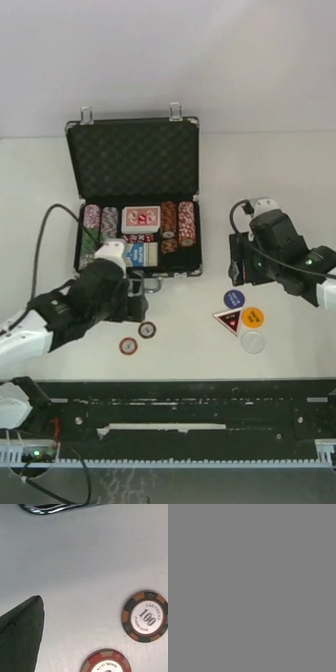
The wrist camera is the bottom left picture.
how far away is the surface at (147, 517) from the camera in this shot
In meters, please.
0.214 meters

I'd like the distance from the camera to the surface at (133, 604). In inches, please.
8.7 inches

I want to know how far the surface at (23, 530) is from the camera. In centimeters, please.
20.2 centimeters

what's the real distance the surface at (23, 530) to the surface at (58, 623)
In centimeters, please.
7.0 centimeters

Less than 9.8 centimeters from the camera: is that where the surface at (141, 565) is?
no

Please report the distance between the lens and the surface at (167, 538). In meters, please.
0.220 meters

